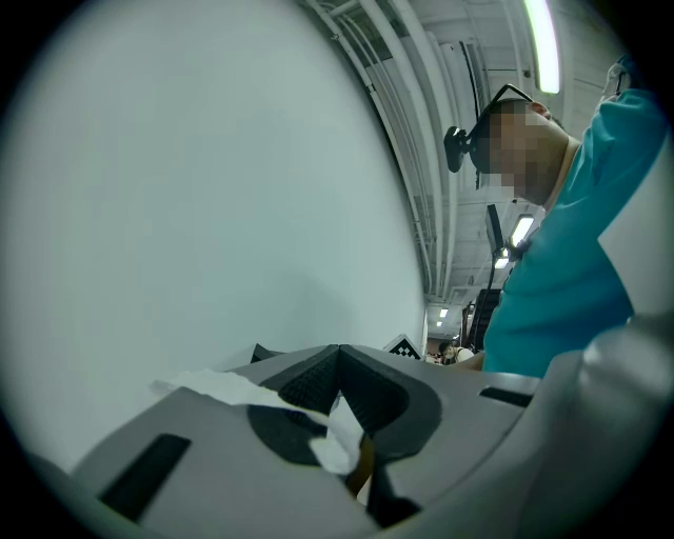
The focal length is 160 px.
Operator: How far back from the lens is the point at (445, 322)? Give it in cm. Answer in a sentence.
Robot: The distance between the lens and the point at (445, 322) is 548.8 cm.
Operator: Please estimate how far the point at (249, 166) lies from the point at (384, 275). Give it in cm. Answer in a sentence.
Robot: Going straight from the point at (249, 166) to the point at (384, 275) covers 82.7 cm.
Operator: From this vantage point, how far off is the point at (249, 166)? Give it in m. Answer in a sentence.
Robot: The estimated depth of the point at (249, 166) from the camera is 0.242 m.
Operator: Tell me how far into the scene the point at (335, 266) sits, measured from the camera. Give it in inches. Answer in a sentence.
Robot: The estimated depth of the point at (335, 266) from the camera is 18.8 in.
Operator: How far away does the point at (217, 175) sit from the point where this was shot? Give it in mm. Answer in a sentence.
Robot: The point at (217, 175) sits 198 mm from the camera.
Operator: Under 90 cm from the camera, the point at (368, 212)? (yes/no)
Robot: Yes.
